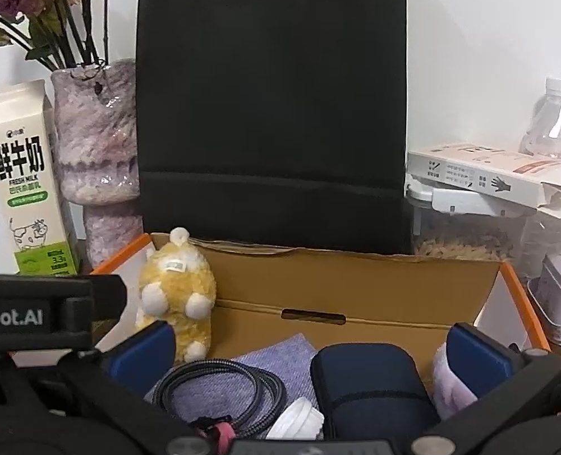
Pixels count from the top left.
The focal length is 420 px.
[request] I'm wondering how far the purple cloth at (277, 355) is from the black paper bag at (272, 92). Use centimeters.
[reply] About 21.0 centimeters
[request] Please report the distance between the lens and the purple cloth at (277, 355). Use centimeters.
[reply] About 31.5 centimeters
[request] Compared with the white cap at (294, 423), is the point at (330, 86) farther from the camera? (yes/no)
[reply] Yes
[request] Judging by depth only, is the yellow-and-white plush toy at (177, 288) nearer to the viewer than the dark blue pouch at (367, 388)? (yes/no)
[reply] No
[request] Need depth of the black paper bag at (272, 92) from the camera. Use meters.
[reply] About 0.327 meters
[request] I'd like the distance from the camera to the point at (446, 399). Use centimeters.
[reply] About 19.5 centimeters
